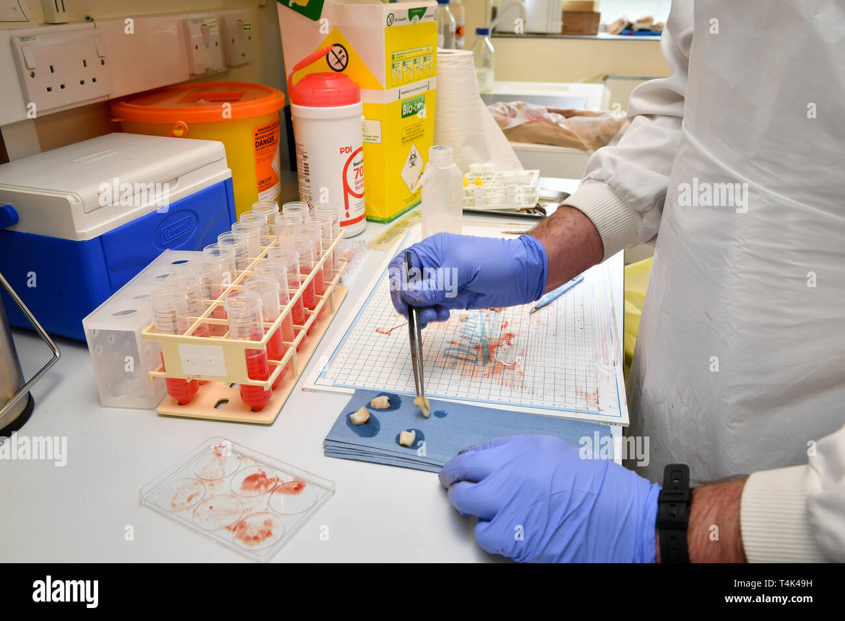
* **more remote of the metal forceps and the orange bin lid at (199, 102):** orange bin lid
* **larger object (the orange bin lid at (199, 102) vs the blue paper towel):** blue paper towel
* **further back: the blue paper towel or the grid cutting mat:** grid cutting mat
